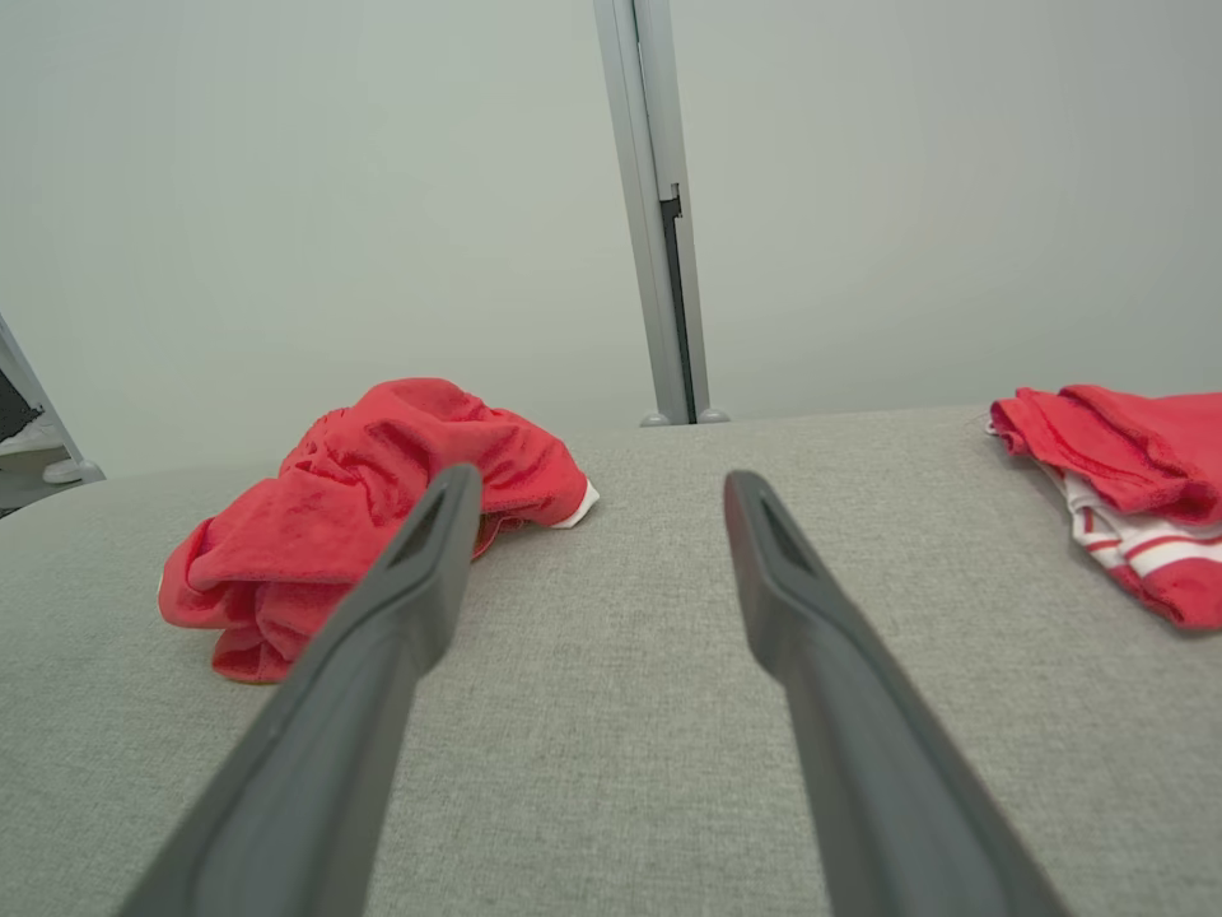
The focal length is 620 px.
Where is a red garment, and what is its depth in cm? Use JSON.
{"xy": [270, 562], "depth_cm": 23.4}
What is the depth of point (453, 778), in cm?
21.7
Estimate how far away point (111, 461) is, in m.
1.004
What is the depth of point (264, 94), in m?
0.668
